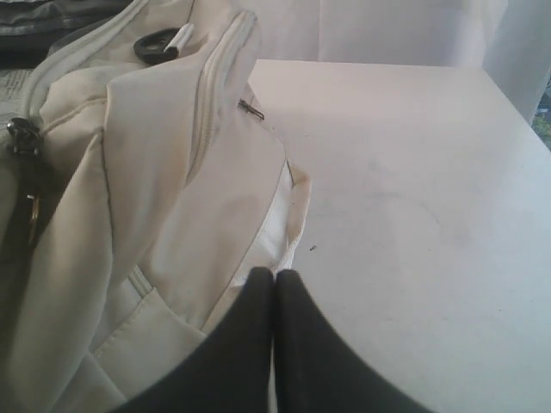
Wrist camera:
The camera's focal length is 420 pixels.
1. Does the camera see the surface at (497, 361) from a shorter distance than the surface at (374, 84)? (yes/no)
Yes.
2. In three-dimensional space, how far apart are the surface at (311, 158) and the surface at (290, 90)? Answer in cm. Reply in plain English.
18.8 centimetres or so.
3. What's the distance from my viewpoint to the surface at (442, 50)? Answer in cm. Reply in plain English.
Maybe 77.1 centimetres.
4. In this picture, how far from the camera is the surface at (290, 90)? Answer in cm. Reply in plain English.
The depth is 63.1 centimetres.
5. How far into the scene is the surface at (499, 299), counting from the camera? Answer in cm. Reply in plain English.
It's 32.3 centimetres away.
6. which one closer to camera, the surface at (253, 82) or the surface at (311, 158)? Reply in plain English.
Closer: the surface at (311, 158)
